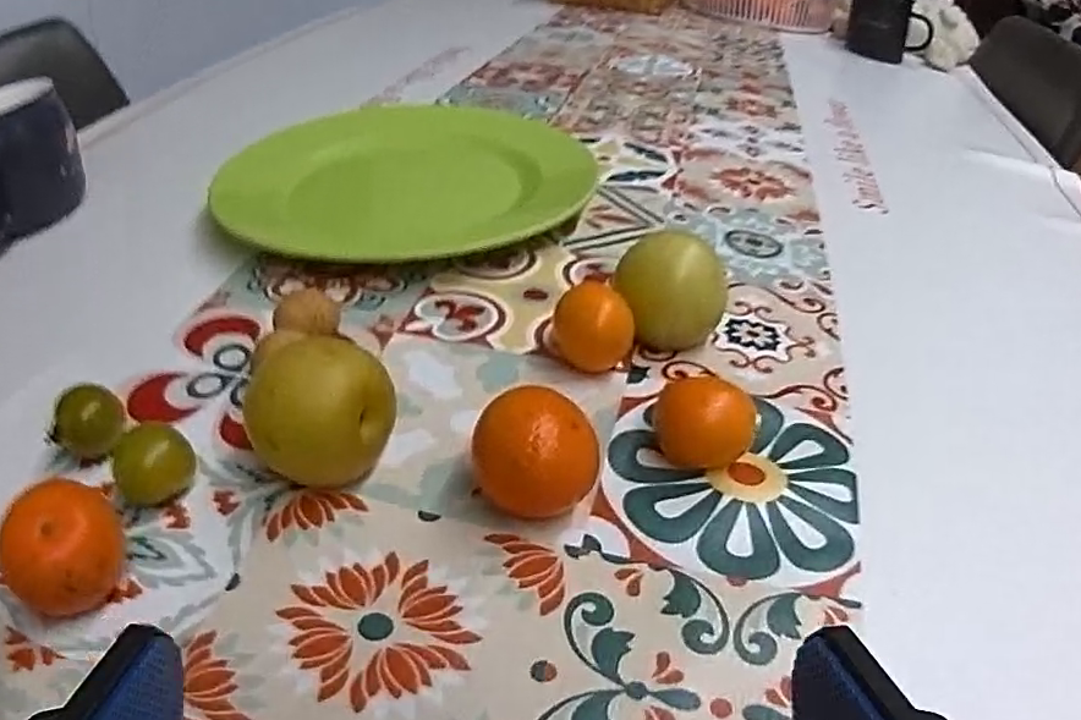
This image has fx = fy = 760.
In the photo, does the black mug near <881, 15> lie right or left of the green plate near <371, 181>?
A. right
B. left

A

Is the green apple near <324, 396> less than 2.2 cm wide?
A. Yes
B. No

B

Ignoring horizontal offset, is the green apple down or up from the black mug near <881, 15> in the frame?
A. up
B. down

B

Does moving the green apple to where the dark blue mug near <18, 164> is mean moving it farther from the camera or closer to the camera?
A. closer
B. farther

B

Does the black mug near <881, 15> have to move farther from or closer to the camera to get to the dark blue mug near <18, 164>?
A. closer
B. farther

A

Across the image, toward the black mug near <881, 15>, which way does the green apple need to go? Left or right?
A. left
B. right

B

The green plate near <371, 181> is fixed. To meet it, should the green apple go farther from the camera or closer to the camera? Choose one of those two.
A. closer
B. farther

B

